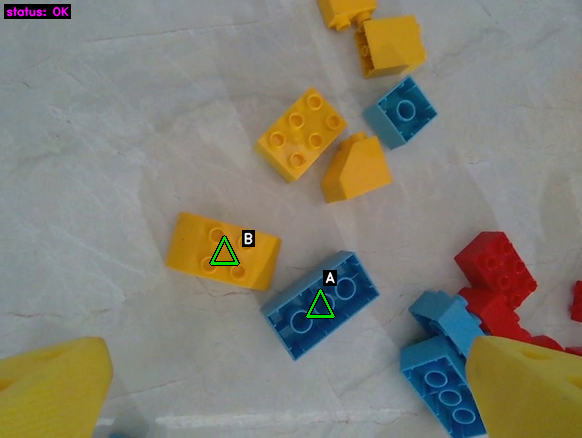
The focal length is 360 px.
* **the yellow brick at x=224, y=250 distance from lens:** 19.6 centimeters
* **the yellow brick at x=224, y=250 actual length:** 6.1 centimeters
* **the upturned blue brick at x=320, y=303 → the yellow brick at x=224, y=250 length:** 6.6 centimeters
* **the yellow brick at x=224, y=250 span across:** 3.2 centimeters
